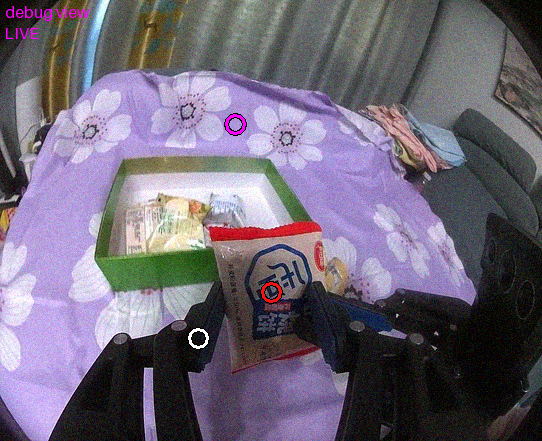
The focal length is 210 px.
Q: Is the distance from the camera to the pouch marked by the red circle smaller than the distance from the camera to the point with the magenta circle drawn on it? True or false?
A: True.
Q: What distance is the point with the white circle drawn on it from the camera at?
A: The point with the white circle drawn on it sits about 7.0 cm away.
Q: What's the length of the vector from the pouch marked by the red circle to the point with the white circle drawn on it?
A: roughly 5.1 cm
